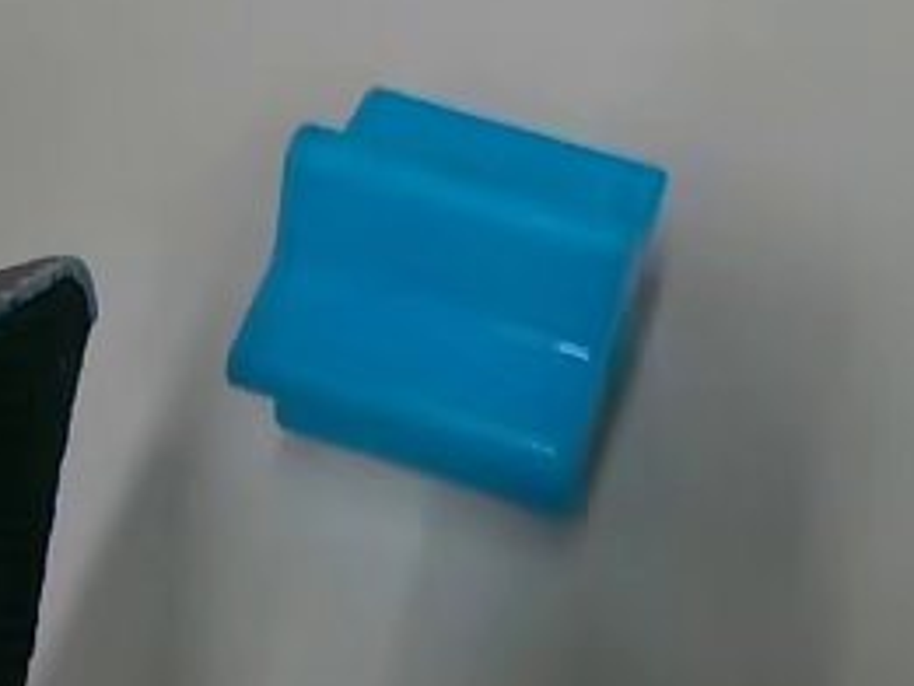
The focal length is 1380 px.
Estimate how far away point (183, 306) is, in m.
0.14
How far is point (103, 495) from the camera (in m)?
0.12
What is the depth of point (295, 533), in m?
0.12
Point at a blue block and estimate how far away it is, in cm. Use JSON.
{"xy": [439, 320], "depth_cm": 11.9}
